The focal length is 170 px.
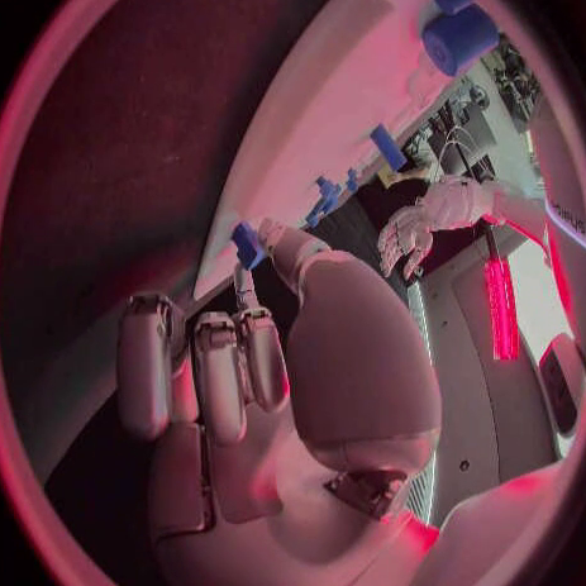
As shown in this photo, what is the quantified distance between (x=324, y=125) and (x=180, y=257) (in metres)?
0.107

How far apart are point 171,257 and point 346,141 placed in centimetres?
13.5

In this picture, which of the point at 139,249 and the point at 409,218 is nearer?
the point at 139,249

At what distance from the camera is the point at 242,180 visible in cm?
7.7

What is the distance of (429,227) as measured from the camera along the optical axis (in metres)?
0.321

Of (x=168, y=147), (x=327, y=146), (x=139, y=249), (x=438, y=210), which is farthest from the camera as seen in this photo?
(x=438, y=210)

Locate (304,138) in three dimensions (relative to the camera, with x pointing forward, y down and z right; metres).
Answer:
(0.067, -0.057, 0.005)

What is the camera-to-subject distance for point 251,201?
83mm

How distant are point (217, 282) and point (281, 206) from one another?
0.357 feet

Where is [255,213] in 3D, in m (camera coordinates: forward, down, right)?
(0.097, -0.039, -0.023)

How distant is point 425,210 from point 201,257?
0.459 m

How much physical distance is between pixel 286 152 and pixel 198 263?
0.331 ft

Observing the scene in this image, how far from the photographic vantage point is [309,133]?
66 millimetres

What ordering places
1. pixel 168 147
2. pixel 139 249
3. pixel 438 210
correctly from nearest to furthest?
pixel 168 147 < pixel 139 249 < pixel 438 210

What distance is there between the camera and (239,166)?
0.073 metres

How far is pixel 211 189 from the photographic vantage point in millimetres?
79

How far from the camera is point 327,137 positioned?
0.080 metres

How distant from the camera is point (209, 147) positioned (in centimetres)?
5.7

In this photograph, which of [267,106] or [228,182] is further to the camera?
[228,182]

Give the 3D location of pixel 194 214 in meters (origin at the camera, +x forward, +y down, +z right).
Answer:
(0.082, -0.035, -0.055)

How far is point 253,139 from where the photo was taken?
0.205ft

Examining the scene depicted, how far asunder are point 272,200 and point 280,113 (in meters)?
0.050
